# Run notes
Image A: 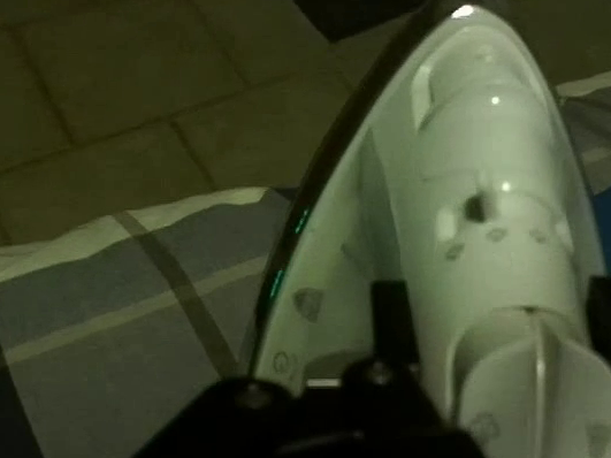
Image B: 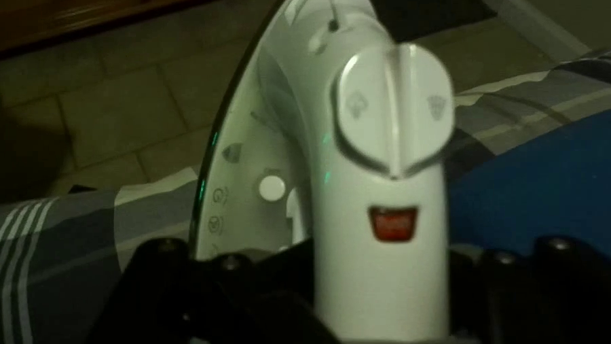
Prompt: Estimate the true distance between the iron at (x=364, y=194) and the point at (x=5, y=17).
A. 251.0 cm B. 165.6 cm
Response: B.

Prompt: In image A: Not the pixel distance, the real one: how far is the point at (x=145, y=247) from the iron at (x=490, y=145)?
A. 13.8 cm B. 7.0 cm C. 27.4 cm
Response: C.

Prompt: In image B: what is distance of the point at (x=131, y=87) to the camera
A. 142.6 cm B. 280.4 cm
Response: A.

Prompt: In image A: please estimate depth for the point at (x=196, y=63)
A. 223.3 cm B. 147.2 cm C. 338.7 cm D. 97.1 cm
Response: B.

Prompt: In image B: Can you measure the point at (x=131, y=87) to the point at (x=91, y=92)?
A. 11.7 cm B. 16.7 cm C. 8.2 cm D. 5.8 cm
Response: A.

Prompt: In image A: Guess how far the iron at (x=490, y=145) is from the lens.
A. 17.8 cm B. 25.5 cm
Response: A.

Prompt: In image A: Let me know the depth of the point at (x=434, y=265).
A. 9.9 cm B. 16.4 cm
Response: B.

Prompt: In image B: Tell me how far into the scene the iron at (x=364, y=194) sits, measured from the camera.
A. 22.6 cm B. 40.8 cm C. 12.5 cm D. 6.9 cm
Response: C.

